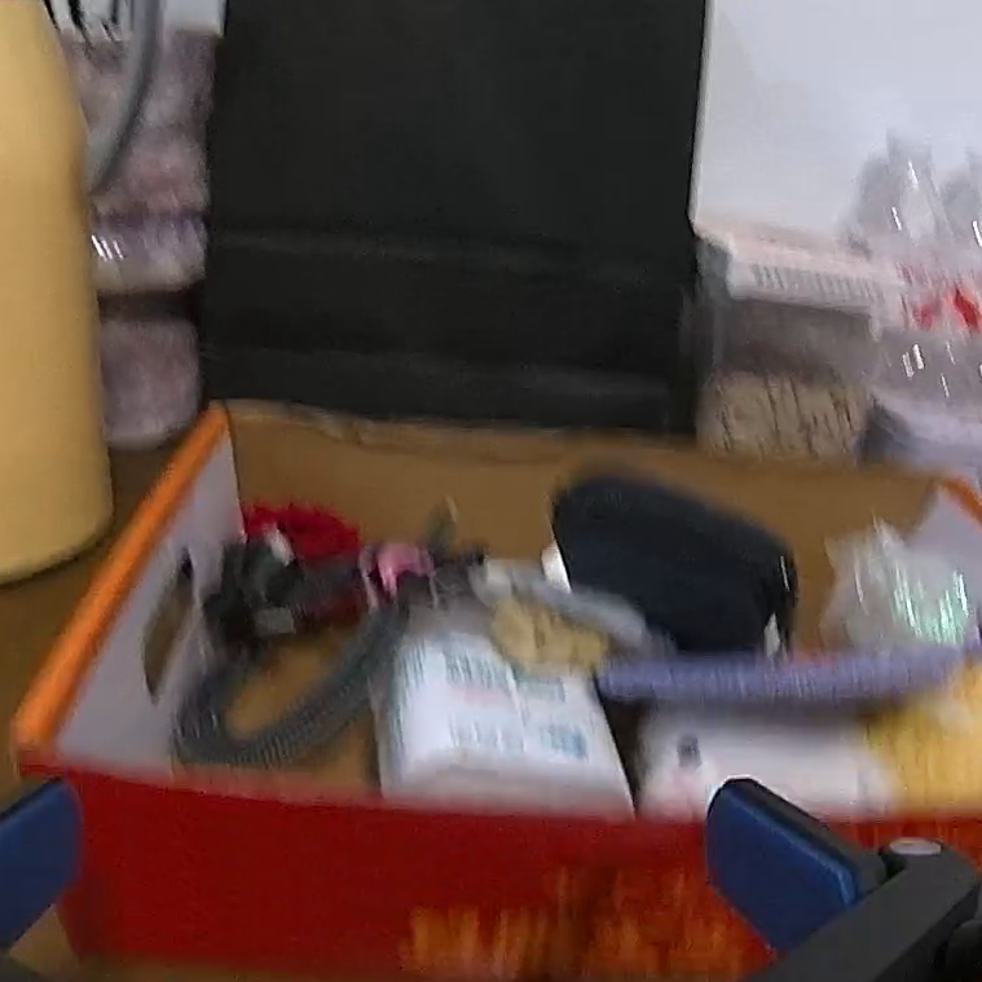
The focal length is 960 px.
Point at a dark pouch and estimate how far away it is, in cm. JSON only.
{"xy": [668, 558], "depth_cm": 25.0}
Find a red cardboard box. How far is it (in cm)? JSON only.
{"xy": [254, 907], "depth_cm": 21.3}
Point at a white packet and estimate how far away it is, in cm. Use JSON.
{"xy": [500, 713], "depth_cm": 26.4}
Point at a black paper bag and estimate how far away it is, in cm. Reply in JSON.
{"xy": [461, 144], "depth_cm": 46.7}
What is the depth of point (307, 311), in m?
0.511
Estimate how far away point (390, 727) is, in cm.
26.4
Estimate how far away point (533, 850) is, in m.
0.198
